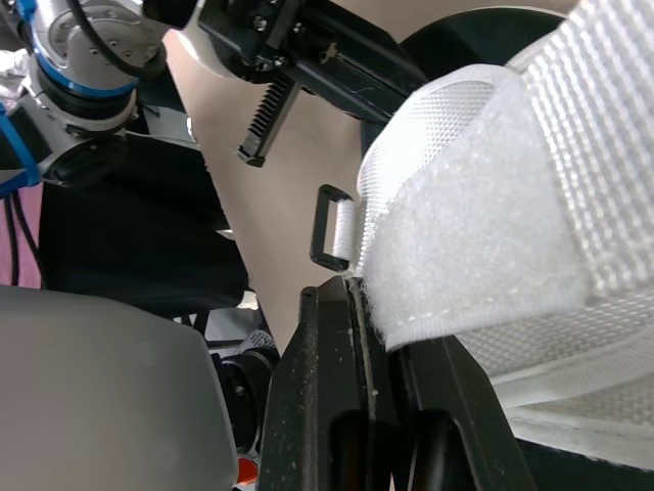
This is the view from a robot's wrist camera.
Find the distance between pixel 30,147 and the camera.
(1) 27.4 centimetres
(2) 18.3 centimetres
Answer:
(1)
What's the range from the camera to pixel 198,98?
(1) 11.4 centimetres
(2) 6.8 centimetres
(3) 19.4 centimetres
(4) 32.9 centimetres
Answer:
(4)
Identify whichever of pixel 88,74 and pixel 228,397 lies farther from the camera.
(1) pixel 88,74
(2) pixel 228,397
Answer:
(2)
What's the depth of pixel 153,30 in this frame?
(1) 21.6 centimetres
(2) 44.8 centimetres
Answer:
(1)
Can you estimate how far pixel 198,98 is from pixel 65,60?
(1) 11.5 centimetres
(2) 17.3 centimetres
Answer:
(1)
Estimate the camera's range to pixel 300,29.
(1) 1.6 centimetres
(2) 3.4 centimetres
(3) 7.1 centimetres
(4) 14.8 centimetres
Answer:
(4)
